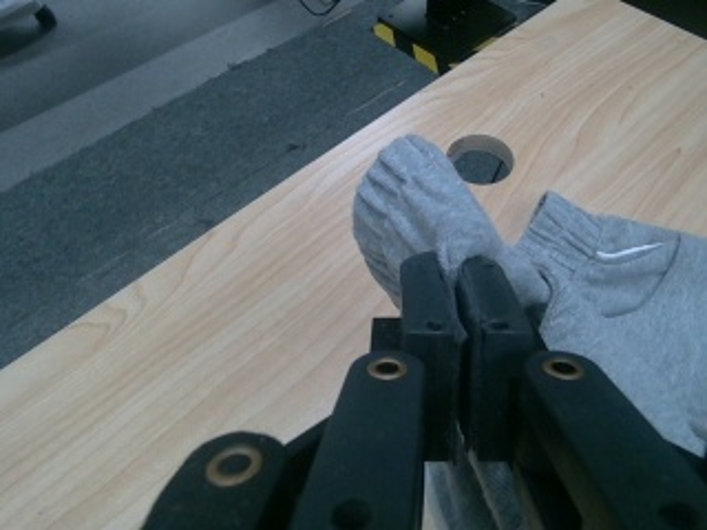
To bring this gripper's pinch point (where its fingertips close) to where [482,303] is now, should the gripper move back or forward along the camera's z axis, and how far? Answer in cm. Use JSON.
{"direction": "back", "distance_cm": 2.6}

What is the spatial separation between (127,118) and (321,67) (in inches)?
20.66

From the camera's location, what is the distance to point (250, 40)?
1.424 m

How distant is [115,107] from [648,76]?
1.312 metres

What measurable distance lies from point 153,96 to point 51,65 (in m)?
0.358

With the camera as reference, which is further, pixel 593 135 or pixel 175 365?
pixel 593 135

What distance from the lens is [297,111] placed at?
125.1 centimetres

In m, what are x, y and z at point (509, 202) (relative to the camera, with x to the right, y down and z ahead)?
(0.108, -0.044, 0.323)

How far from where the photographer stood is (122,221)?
111.9 centimetres

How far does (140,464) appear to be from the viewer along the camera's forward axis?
0.261 metres

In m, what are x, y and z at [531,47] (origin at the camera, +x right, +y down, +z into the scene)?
(0.157, -0.192, 0.406)

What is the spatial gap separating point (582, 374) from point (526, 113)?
0.342 m

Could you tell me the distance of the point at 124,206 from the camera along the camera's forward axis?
1141 millimetres

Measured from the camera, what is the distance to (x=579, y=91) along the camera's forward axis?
1.221 ft

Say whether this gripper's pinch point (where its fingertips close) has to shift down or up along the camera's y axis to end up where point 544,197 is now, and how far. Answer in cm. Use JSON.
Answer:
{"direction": "up", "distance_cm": 5.2}

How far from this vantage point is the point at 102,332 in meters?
0.304

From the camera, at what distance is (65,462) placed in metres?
0.266

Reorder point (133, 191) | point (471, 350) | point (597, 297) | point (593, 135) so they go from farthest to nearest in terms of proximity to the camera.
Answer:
point (133, 191)
point (593, 135)
point (597, 297)
point (471, 350)

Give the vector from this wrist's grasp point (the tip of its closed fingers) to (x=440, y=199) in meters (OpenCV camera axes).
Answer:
(0.007, -0.027, 0.034)

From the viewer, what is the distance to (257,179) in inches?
45.02

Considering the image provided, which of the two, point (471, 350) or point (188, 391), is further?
point (188, 391)

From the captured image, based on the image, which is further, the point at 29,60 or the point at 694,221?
the point at 29,60

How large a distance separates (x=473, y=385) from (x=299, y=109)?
1.257 m

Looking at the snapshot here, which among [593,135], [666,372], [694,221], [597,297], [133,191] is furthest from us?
[133,191]

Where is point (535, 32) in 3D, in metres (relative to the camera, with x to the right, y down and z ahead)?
(0.165, -0.211, 0.417)

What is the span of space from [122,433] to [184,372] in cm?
4.3

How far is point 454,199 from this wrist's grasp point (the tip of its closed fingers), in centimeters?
4.6
